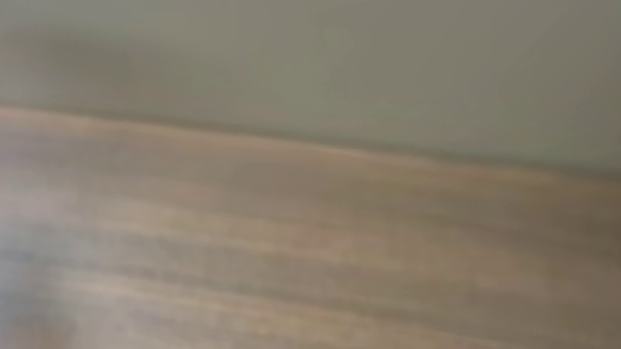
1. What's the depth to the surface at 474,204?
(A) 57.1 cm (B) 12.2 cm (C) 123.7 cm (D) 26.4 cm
(A)
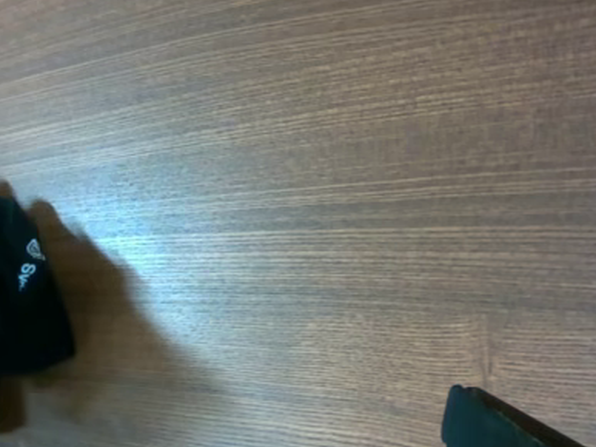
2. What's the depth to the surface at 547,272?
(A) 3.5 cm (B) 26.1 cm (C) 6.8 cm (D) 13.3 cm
(B)
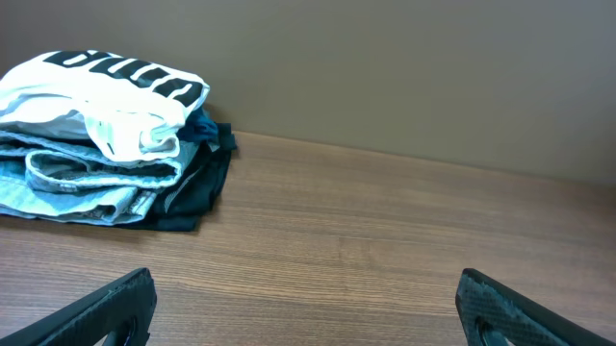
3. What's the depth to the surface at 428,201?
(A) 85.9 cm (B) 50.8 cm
(B)
